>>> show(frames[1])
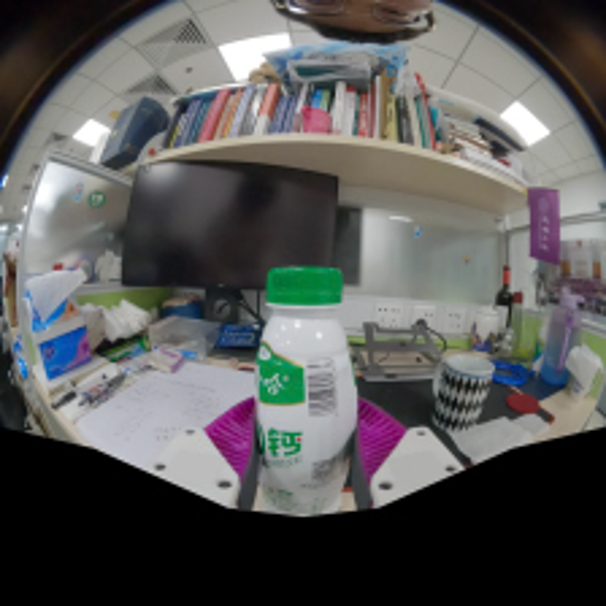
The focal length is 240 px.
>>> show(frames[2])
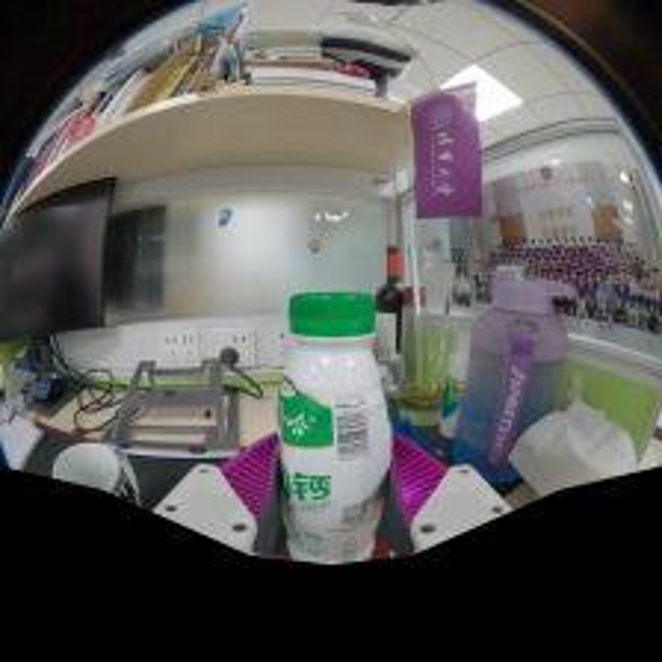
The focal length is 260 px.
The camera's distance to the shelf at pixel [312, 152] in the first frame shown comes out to 46.3 cm.
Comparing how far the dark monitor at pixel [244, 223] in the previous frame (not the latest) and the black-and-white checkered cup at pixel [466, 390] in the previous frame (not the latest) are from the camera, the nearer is the black-and-white checkered cup.
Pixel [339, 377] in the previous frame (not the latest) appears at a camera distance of 10.0 cm.
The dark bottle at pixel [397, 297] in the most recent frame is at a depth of 50.3 cm.
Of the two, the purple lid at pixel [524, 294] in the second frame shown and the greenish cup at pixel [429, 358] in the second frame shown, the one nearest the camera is the purple lid.
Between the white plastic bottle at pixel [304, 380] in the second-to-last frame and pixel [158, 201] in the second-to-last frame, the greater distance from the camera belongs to pixel [158, 201] in the second-to-last frame.
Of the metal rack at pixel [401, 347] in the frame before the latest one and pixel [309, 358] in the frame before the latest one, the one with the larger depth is the metal rack at pixel [401, 347] in the frame before the latest one.
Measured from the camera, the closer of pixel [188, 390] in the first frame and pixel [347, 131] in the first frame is pixel [188, 390] in the first frame.
